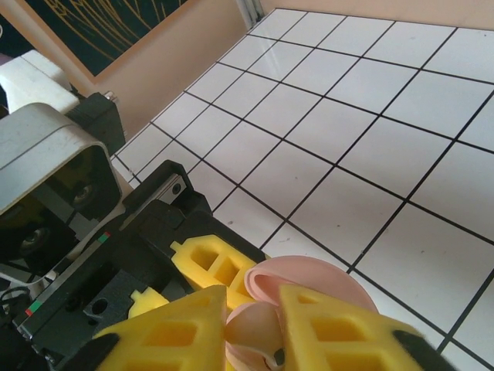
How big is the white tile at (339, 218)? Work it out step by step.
Physical size ~ 9.4 cm
Opposite edges: (321, 242), (367, 183)
Apparent size = sqrt((367 - 321)**2 + (242 - 183)**2) = 75 px
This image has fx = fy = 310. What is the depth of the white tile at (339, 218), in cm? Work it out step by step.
Depth = focal length * physical size / apparent size = 310 * 9.4 / 75 = 38.9 cm
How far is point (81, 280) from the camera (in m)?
0.120
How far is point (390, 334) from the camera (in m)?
0.061
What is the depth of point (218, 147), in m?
0.518
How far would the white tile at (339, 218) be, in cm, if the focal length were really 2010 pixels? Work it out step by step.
Depth = focal length * physical size / apparent size = 2010 * 9.4 / 75 = 251.9 cm
